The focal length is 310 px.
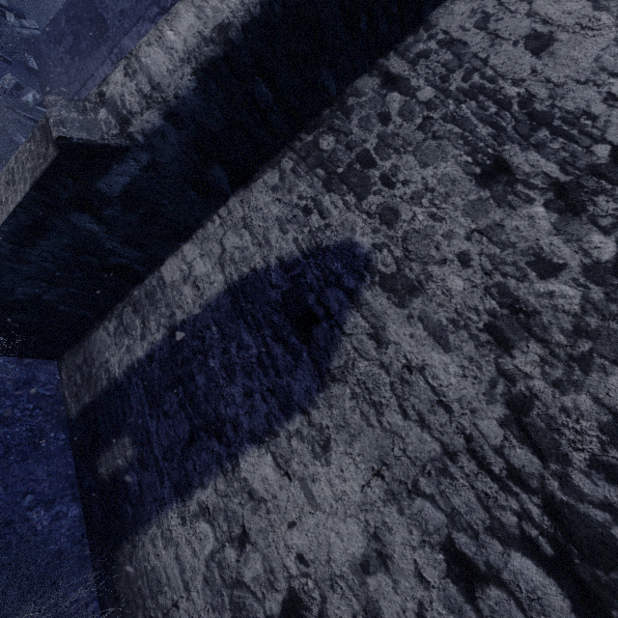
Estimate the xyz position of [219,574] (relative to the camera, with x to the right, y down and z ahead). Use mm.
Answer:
(-614, 1821, 2123)

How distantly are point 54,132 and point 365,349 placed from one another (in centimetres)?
251

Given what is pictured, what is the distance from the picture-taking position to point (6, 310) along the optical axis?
2.73 metres

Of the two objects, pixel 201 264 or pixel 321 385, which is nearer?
pixel 321 385

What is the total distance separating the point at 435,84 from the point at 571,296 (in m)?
1.84

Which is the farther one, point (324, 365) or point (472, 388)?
point (324, 365)

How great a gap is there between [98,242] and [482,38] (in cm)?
346

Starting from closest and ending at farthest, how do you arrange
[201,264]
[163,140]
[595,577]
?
[595,577]
[163,140]
[201,264]

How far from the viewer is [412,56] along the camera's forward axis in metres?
2.51

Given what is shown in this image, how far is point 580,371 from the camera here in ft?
5.25

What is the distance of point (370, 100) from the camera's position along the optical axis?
8.47 ft

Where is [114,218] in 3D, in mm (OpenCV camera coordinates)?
(-1634, -758, 2596)

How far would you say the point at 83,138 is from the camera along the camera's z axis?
2.08 metres

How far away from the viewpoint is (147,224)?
9.15ft

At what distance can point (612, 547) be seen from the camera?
1.40 m

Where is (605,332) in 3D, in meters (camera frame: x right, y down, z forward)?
(1.53, 0.12, 1.60)

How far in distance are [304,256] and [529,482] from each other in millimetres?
1963

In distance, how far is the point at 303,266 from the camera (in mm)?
2453

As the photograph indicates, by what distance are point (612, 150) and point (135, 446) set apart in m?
4.01

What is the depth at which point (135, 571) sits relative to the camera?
7.88 ft

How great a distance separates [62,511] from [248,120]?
12.0 feet

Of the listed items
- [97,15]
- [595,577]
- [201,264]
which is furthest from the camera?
[97,15]
